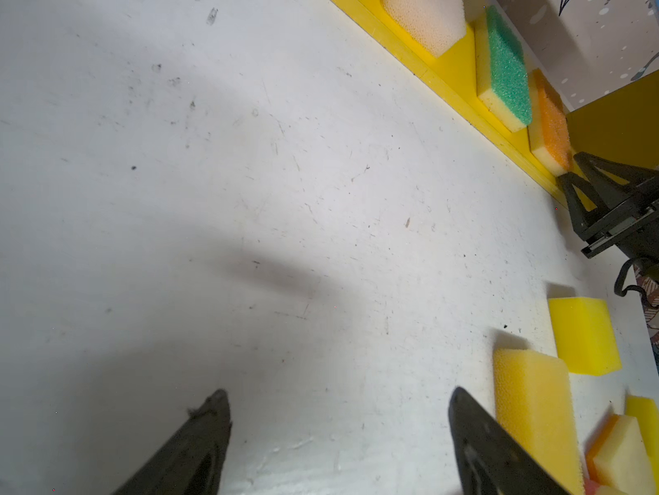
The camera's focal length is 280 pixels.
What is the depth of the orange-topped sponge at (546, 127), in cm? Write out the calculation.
Real size ~ 13.0 cm
Edge pixels: (537, 69), (555, 175)
Size in pixels = sqrt((555 - 537)**2 + (175 - 69)**2) = 108 px
Depth = focal length * real size / size in pixels = 280 * 13.0 / 108 = 33.7 cm
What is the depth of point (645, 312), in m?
0.599
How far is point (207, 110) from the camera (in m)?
0.131
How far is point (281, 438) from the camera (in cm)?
12.0
